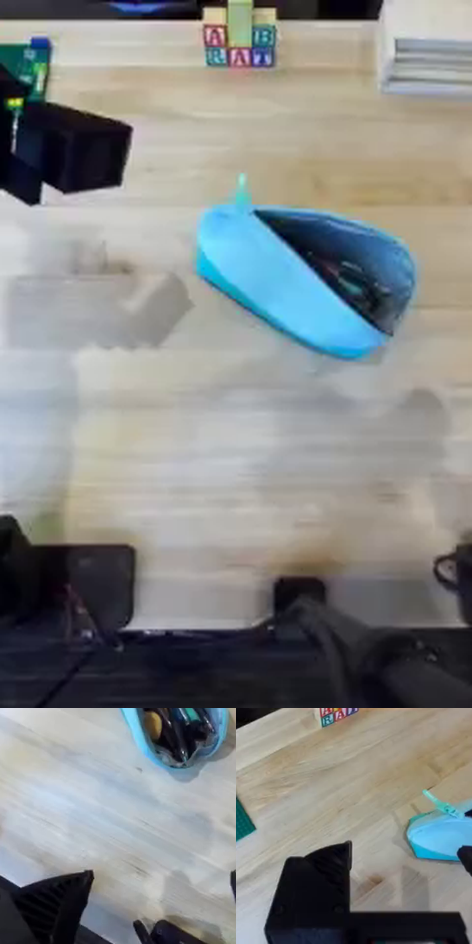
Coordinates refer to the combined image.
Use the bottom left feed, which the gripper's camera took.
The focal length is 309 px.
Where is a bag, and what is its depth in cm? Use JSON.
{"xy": [147, 742], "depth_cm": 33.3}
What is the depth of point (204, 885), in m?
0.413
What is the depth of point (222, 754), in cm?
40.2
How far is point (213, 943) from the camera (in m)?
0.413
